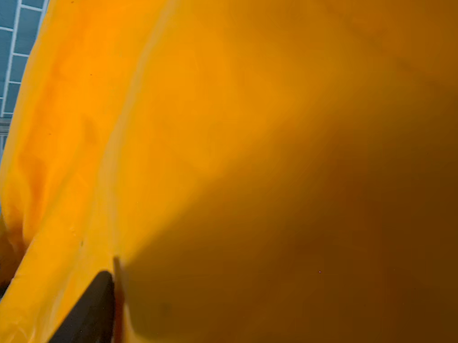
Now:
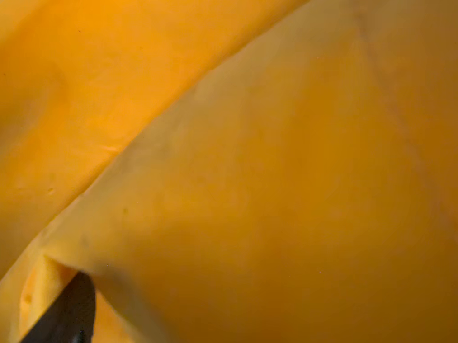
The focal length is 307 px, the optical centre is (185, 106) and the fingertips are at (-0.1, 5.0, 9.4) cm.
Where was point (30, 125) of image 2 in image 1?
[73, 171]
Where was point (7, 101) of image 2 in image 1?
[59, 159]
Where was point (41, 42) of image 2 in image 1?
[67, 95]
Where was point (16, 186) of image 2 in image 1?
[70, 229]
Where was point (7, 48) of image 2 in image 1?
[43, 108]
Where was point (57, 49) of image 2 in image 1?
[75, 97]
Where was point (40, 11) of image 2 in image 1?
[56, 67]
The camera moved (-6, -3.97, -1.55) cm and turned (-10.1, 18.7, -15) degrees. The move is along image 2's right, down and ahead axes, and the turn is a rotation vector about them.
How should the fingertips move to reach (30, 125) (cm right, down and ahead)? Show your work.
Same point in image 1: (73, 171)
Lens distortion: small
Without the rotation = (73, 171) rotated by (10.1, -18.7, 15) degrees = (-67, 72)
Disparity in x = -67 - 30 = -97 px
Pixels from centre = -67 - 185 = -252 px
Depth = (focal length · move right - pixels from centre · move ahead) / disparity = (307 · (-6) - (-252) · (-1.55)) / (-97) = (-1842 - 390.6) / (-97) = -2232.6 / (-97) = 23.0 cm
Right of the camera = (x - centre x) · depth / focal length = (30 - 185) · 23.0 / 307 = -11.6 cm
Down from the camera = (y - centre y) · depth / focal length = (125 - 106) · 23.0 / 307 = 1.4 cm
Offset = (right, down, depth) - fingertips = (-11.6, 1.4, 23.0) - (-0.1, 5.0, 9.4) = (-11.5, -3.6, 13.6) cm
Between the fingers? no
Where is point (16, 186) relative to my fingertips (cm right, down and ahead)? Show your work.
Same point in image 1: (70, 229)
Lens distortion: small
Without the rotation = (70, 229) rotated by (10.1, -18.7, 15) degrees = (-83, 136)
Disparity in x = -83 - 16 = -99 px
Pixels from centre = -83 - 185 = -268 px
Depth = (focal length · move right - pixels from centre · move ahead) / disparity = (307 · (-6) - (-268) · (-1.55)) / (-99) = (-1842 - 415.4) / (-99) = -2257.4 / (-99) = 22.8 cm
Right of the camera ≈ -12.6 cm
Down from the camera ≈ 5.6 cm
Offset = (right, down, depth) - fingertips = (-12.6, 5.6, 22.8) - (-0.1, 5.0, 9.4) = (-12.5, 0.6, 13.4) cm
Between the fingers? no
